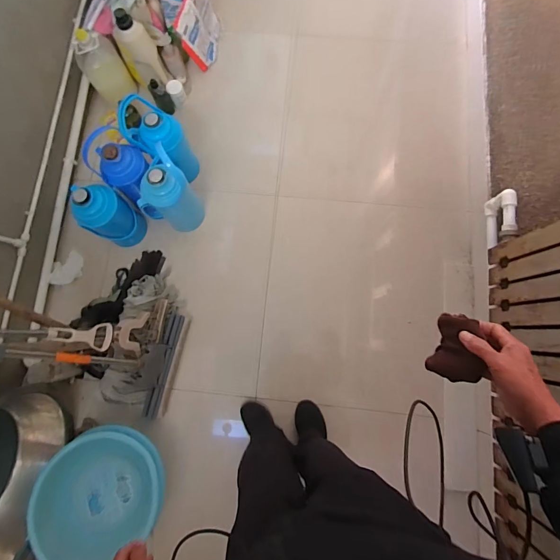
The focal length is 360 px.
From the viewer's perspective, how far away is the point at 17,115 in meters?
1.148

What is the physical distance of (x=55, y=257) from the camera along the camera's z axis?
1.327 meters

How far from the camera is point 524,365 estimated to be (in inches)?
20.10

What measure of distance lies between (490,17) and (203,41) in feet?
3.736

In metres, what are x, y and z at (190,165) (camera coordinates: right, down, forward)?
(-0.341, -0.438, 1.314)

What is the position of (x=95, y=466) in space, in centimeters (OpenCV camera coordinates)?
(-58.0, 57.6, 116.0)

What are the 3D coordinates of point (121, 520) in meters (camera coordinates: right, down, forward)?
(-0.501, 0.749, 1.180)

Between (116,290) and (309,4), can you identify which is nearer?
(116,290)

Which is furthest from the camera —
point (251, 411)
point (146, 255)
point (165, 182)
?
point (146, 255)

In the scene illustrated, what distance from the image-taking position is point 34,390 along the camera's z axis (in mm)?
1159

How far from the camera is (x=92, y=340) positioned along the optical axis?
1013mm

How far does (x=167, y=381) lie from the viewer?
4.178ft

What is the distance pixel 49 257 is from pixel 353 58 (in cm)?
190.9

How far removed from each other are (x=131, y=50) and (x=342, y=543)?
60.77 inches

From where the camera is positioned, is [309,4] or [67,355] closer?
[67,355]

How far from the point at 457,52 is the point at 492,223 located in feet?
2.973

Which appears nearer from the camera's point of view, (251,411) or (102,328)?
(102,328)

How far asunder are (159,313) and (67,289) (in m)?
0.379

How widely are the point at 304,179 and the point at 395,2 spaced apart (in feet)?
4.900

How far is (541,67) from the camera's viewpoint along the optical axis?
1074 millimetres

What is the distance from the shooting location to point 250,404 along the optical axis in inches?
49.38

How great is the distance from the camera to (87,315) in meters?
1.292

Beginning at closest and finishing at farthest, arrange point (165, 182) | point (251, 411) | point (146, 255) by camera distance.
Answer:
point (165, 182), point (251, 411), point (146, 255)
